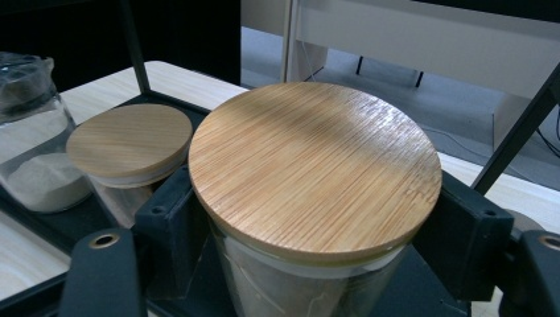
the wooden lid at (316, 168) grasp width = 60 millimeters
